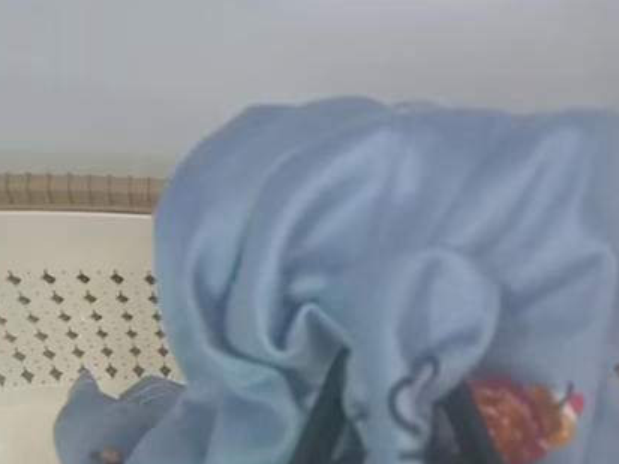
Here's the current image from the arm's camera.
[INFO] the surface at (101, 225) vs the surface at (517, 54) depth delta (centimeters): 5
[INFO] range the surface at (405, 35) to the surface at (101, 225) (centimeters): 13
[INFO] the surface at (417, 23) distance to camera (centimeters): 21
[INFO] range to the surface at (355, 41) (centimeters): 22
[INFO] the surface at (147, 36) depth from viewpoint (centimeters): 22
